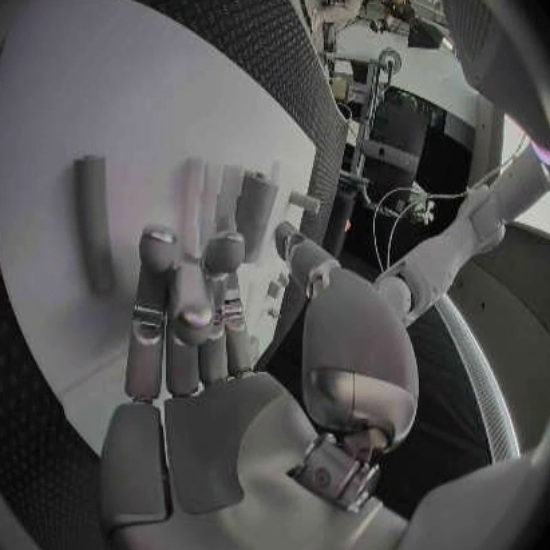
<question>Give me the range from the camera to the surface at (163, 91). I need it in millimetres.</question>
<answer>66</answer>
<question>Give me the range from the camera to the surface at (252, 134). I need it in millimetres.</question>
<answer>146</answer>
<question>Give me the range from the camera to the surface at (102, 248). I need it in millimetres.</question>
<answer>53</answer>
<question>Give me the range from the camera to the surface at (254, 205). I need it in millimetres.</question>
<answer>141</answer>
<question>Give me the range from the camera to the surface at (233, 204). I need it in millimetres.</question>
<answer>138</answer>
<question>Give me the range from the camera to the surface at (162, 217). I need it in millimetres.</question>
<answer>96</answer>
